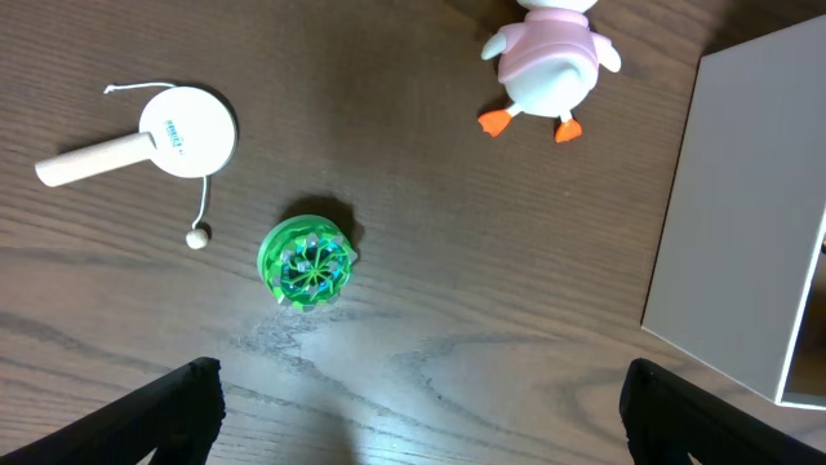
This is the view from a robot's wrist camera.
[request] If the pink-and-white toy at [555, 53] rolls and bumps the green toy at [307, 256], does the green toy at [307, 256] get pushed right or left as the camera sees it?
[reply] left
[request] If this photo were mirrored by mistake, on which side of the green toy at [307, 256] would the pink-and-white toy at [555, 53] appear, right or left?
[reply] left
